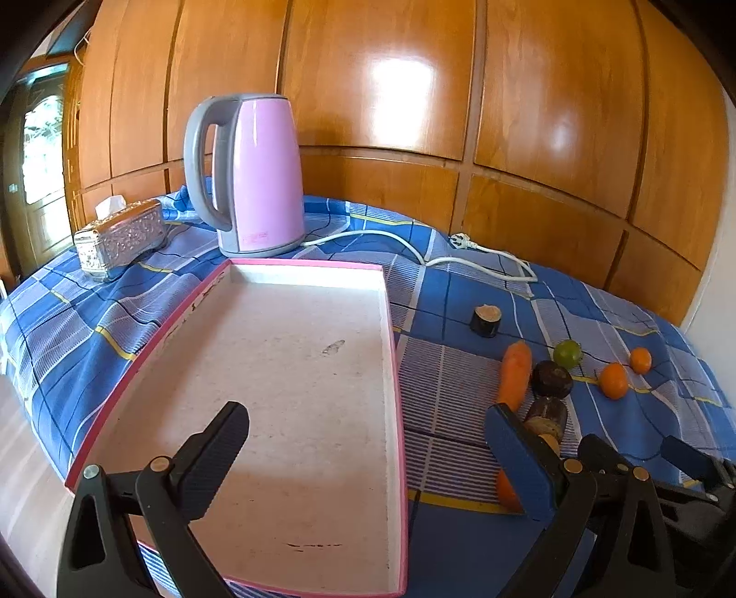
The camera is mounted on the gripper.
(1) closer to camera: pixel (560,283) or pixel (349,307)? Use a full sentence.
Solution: In the depth comparison of pixel (560,283) and pixel (349,307), the closer one is pixel (349,307).
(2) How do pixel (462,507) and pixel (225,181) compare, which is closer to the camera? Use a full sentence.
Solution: Pixel (462,507) and pixel (225,181) differ in depth, and the closer of them is pixel (462,507).
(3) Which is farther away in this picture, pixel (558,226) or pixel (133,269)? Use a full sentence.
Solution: From the camera's viewpoint, the farther of pixel (558,226) and pixel (133,269) is pixel (558,226).
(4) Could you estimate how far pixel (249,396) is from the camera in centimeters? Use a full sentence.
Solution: In camera coordinates, pixel (249,396) has a depth of 18.6cm.
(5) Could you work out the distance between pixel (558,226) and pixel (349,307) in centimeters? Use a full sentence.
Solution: The actual distance between pixel (558,226) and pixel (349,307) is close to 46.5cm.
